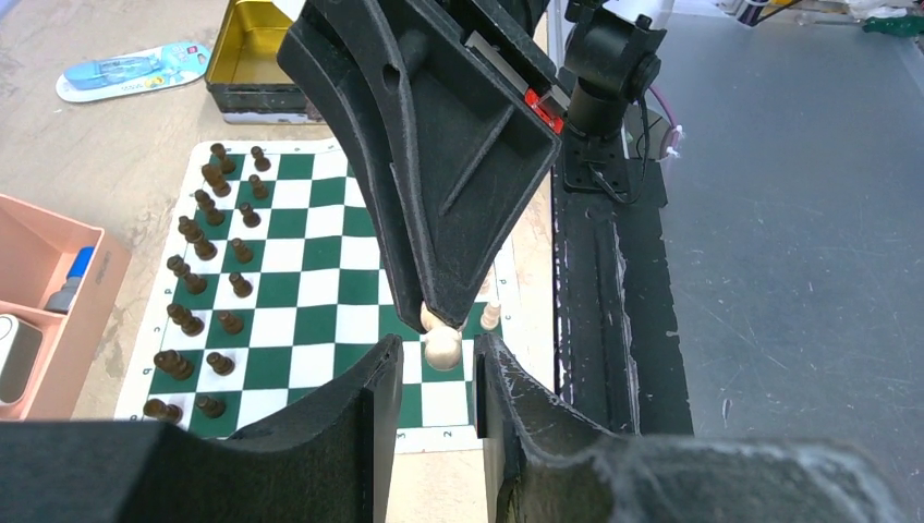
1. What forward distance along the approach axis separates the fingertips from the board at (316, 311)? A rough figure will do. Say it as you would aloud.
seventeen centimetres
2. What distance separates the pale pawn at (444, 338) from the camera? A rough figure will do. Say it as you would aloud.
fourteen centimetres
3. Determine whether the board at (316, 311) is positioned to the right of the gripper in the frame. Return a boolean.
false
